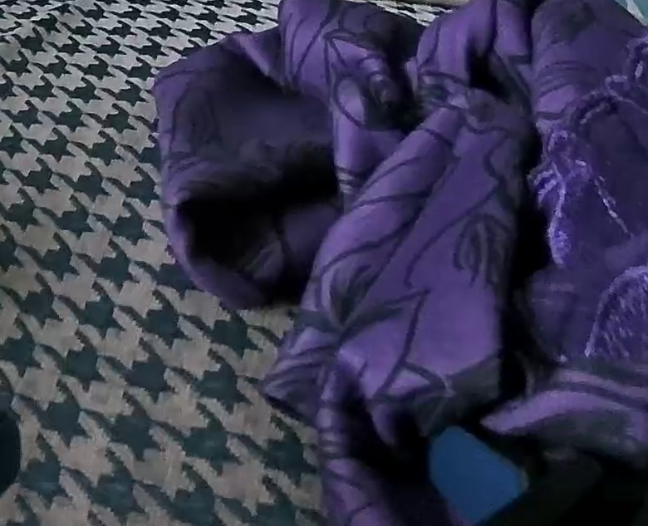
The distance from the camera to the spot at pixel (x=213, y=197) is 210mm.
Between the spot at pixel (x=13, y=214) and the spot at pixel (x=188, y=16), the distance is 185mm.
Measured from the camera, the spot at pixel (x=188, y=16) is 359mm away.
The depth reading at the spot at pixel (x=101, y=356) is 204mm.
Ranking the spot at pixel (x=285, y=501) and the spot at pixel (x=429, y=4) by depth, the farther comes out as the spot at pixel (x=429, y=4).
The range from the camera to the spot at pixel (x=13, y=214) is 242mm.
